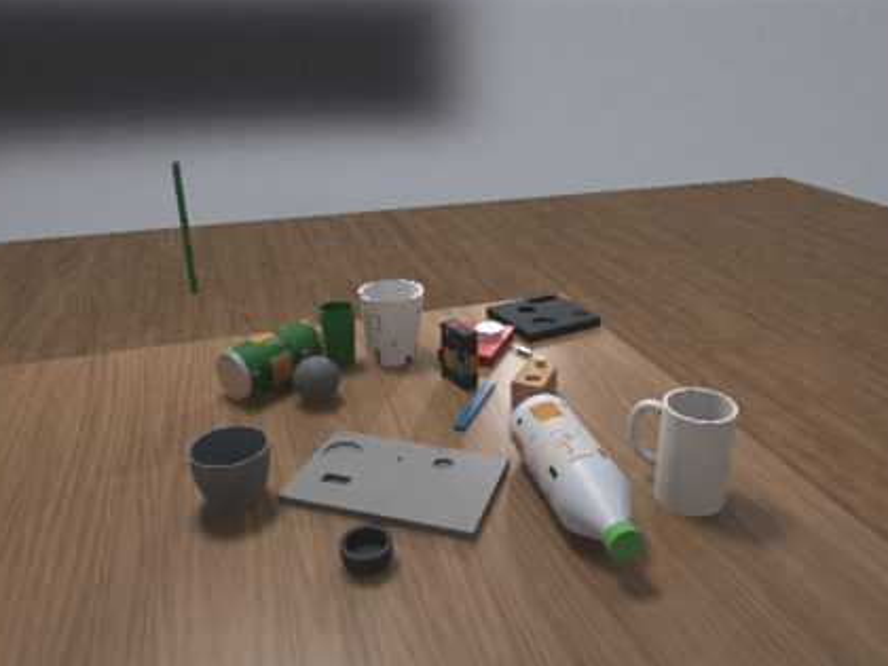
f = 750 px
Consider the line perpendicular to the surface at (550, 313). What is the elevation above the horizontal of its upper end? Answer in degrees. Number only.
87
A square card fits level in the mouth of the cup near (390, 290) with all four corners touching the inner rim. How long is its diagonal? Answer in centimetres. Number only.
7.9
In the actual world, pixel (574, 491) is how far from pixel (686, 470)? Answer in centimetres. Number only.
11.5
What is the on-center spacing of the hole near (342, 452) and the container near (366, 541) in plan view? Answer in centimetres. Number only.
16.1
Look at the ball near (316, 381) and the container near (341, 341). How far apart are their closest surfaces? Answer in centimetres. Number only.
5.4
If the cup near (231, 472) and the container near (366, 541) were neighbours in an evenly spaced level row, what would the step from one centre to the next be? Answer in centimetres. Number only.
16.3
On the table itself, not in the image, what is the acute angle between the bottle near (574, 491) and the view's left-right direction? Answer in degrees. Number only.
76
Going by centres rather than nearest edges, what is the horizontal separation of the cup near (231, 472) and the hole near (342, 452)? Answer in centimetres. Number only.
11.3
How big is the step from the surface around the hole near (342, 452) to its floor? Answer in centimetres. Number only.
0.4
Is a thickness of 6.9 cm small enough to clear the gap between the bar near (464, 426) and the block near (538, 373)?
no
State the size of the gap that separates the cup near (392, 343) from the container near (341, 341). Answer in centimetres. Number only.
0.9
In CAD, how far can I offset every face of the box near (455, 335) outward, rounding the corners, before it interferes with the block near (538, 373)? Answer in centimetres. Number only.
5.4
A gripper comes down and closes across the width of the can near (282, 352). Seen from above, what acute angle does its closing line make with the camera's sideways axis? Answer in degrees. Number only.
40
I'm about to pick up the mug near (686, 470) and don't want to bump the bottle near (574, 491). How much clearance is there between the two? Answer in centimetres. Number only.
4.0
